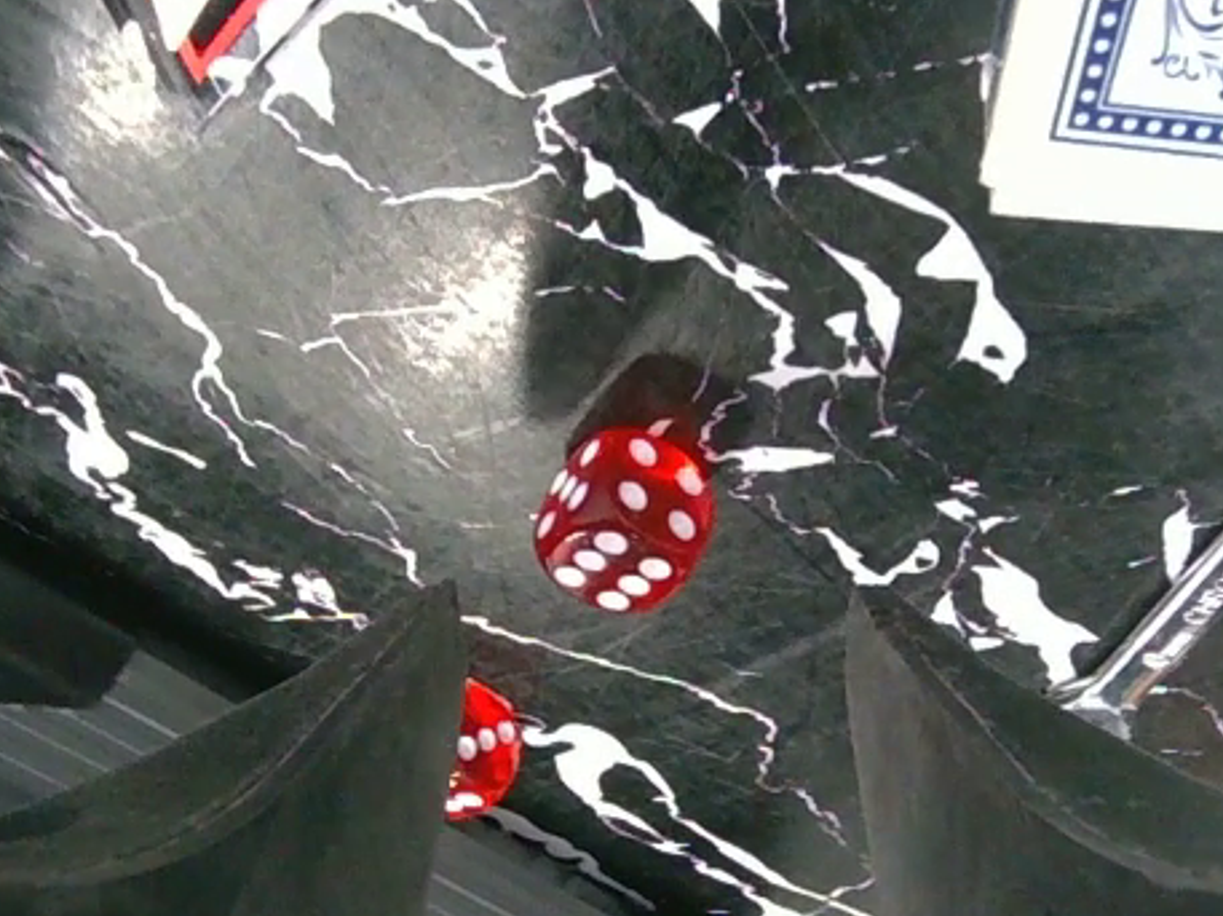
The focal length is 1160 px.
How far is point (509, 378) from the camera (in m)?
0.150
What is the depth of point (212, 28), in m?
0.112
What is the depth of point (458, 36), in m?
0.117
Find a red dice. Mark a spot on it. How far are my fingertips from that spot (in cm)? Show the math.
Where the fingertips would meet: at (650, 608), depth ≈ 14.9 cm
Red dice: at (627, 512), depth ≈ 14.4 cm
Ahead = object depth − fingertip depth = 14.4 − 14.9 = -0.5 cm
Right of the fingertips ≈ -0.3 cm
Down from the fingertips ≈ -1.2 cm
Distance = √(ahead² + right² + down²) = √((-0.5)² + (-0.3)² + (-1.2)²) = 1.3 cm
